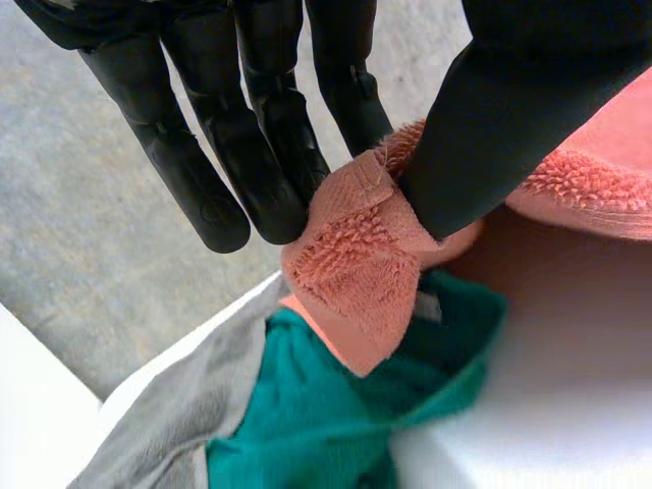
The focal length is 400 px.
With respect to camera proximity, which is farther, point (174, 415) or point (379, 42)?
point (379, 42)

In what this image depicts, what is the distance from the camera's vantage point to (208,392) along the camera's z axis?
313 mm

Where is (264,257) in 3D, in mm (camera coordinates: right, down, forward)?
(-99, 15, 636)

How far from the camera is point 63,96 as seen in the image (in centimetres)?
50.8

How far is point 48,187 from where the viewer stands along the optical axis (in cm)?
52.2

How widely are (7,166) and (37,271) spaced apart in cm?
14.0

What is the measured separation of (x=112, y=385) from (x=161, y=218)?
0.262 metres

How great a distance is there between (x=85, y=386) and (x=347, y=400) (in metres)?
0.480

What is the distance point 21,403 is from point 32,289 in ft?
0.496

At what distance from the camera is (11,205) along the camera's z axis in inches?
20.18

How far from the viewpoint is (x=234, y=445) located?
0.265 meters

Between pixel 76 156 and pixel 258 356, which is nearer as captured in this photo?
pixel 258 356

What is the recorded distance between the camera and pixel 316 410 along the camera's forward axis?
0.880ft

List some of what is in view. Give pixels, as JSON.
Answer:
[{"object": "orange towel", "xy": [357, 256]}]

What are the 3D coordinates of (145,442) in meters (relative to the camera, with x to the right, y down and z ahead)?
(-0.128, 0.137, 0.278)

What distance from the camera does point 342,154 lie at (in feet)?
2.134

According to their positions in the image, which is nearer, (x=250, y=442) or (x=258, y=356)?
(x=250, y=442)

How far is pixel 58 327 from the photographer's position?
55.8 centimetres
